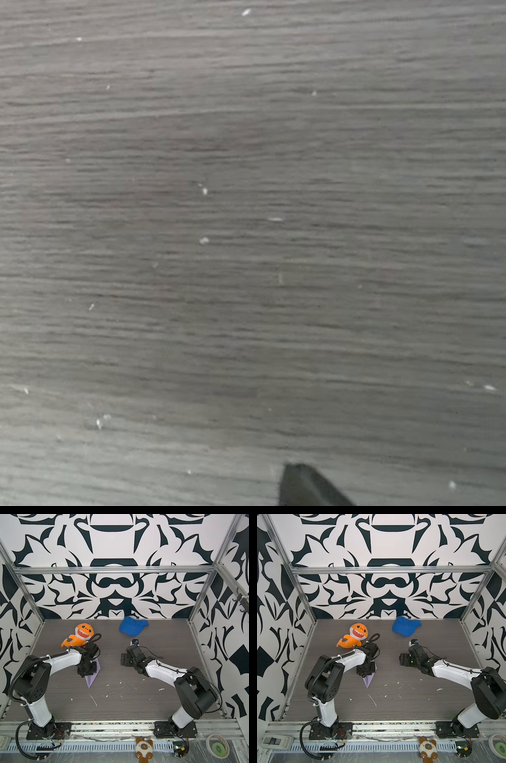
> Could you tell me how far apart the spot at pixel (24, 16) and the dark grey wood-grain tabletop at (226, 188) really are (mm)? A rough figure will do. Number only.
92
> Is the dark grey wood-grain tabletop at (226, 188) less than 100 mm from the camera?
Nope
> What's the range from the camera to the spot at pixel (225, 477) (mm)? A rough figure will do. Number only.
171
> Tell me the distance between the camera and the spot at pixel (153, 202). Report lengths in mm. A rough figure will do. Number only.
177
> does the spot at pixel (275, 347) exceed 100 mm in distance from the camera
Yep
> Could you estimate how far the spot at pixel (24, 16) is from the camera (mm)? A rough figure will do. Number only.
179
